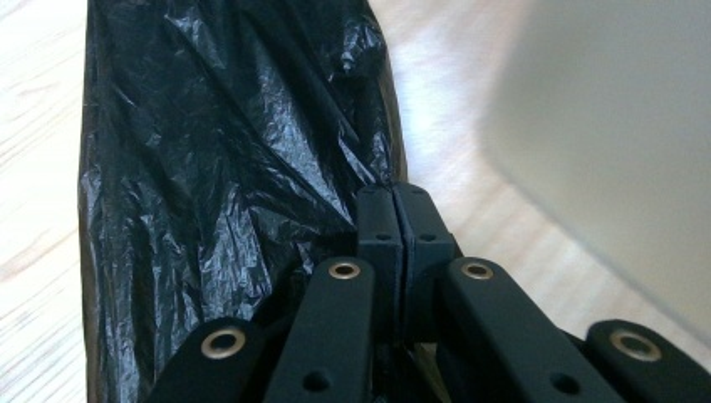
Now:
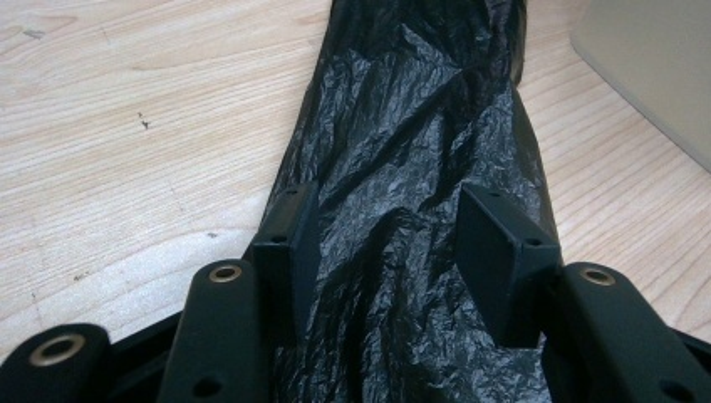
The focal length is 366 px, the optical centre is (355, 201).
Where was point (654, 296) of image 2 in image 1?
out of view
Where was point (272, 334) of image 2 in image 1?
on the gripper
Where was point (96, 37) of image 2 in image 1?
out of view
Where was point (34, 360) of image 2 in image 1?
on the gripper
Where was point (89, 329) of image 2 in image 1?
on the gripper
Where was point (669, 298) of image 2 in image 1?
out of view
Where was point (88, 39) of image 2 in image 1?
out of view
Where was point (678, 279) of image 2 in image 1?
out of view
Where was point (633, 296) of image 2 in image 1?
on the gripper
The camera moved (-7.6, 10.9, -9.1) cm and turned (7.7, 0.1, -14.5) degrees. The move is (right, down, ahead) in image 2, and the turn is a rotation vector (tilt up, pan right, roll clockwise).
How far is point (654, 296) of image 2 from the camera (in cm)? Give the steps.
In image 1: out of view, so can't triangulate
Estimated depth ≈ 14.8 cm
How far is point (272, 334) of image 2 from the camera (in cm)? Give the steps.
In image 1: it moves with the camera, so can't triangulate
Estimated depth ≈ 7.9 cm
